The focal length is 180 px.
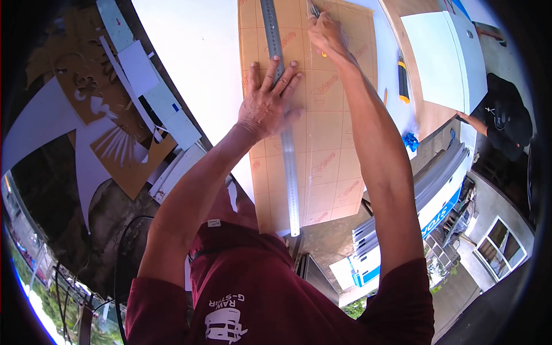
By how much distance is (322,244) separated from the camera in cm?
183.7

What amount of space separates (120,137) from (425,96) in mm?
1555

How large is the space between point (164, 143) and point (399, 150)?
1145 mm

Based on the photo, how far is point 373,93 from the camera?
215mm

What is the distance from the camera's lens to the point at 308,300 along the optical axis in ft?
0.701

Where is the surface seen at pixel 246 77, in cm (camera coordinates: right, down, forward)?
(-5.0, -20.3, 31.3)

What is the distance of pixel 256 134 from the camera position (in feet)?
1.088

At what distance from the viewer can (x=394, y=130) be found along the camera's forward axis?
20.0cm

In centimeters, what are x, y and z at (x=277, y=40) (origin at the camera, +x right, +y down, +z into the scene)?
(1.3, -28.4, 28.4)

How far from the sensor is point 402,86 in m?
0.362

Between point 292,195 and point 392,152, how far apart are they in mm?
304

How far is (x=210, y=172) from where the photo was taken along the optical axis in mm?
263

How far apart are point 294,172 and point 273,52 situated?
290 millimetres

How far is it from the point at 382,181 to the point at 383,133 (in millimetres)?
68

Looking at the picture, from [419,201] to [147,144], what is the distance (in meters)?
1.443

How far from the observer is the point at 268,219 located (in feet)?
1.663

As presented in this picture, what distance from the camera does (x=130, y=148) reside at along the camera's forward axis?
749 mm

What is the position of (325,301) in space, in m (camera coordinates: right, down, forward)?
(0.092, 0.213, 0.238)

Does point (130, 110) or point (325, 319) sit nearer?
point (325, 319)
